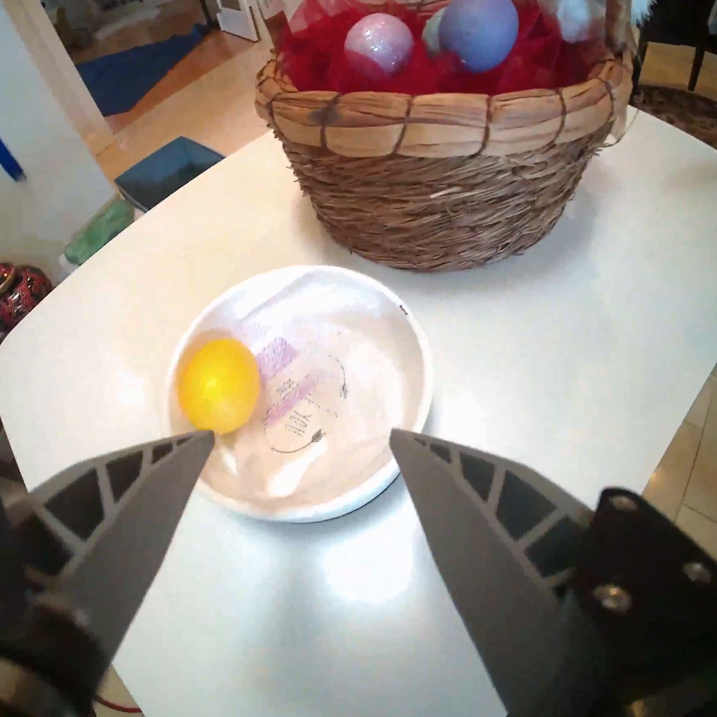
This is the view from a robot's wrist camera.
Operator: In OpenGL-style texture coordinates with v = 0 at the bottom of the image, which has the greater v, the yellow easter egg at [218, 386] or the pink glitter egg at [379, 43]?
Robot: The pink glitter egg
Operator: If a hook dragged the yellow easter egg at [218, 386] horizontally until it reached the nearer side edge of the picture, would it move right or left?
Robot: Left
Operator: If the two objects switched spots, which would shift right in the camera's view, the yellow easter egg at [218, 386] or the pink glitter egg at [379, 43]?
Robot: The yellow easter egg
